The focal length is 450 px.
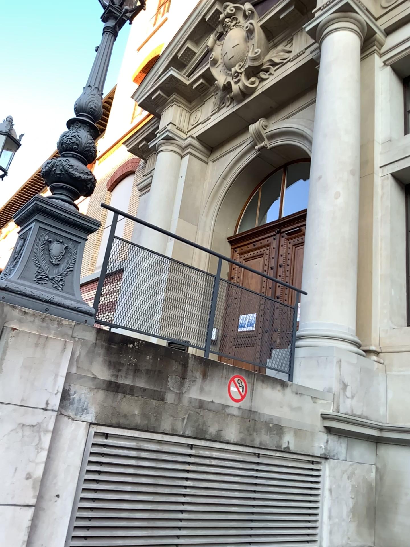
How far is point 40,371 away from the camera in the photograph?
243 cm

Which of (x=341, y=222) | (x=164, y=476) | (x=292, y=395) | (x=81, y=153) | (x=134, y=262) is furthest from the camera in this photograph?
(x=341, y=222)

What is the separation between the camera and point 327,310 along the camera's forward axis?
4.73 m

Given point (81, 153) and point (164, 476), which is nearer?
point (164, 476)

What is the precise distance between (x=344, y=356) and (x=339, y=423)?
0.62 metres

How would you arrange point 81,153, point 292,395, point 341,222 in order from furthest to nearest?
point 341,222
point 292,395
point 81,153

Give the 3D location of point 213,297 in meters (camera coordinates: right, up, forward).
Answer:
(0.08, -0.26, 4.00)

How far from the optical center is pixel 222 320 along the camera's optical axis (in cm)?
399

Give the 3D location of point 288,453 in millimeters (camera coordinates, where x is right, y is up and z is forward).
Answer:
(685, -1509, 3699)

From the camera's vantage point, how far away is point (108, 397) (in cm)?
277

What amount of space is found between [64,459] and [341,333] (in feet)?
9.95

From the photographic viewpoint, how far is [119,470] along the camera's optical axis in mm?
2750

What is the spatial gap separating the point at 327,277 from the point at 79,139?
292 centimetres

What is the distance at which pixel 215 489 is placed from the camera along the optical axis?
3191 millimetres

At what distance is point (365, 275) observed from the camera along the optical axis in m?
4.94

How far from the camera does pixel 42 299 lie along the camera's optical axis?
2.70 meters

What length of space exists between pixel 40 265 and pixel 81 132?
1050 mm

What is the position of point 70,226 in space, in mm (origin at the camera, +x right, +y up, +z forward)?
(-891, 274, 3021)

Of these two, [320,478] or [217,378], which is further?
[320,478]

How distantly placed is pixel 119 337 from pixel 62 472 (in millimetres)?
818

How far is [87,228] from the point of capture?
10.2 ft

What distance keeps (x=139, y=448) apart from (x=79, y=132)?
2214 mm

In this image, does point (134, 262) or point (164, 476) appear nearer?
point (164, 476)
